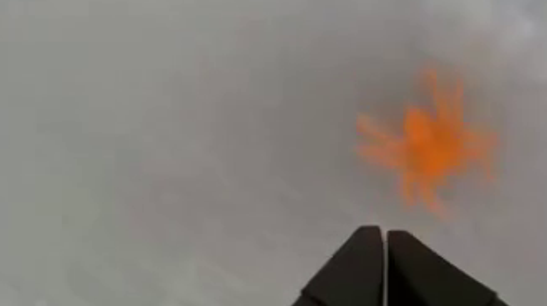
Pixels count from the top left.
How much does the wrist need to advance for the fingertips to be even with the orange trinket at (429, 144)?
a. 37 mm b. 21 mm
b. 21 mm
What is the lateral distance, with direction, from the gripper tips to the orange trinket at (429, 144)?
10 mm to the right
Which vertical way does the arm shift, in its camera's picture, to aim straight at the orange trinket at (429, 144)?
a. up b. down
a. up
